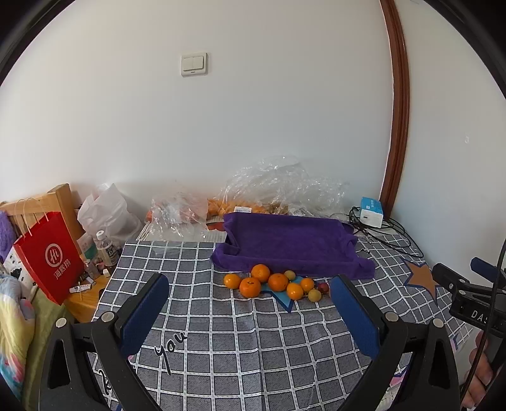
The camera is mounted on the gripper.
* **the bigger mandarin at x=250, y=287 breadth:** 4.1 cm.
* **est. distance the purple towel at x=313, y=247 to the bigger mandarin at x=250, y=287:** 22.8 cm.
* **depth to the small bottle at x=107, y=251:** 47.4 cm.
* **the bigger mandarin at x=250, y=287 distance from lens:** 35.1 cm.
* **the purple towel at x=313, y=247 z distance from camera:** 49.5 cm.
